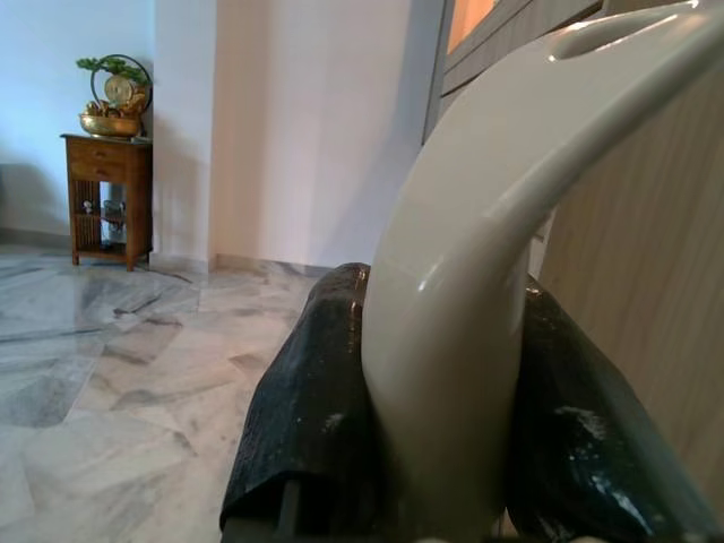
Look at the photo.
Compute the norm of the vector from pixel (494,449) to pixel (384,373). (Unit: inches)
Close to 0.7 inches.
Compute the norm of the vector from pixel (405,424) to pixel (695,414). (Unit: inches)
Close to 37.0 inches.
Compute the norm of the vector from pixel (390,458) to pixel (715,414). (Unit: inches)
Close to 37.7 inches.
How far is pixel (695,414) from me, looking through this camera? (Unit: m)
I'd say 0.776 meters.
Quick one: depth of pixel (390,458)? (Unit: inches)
Approximately 2.4 inches.
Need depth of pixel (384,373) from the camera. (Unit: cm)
6.1 centimeters.
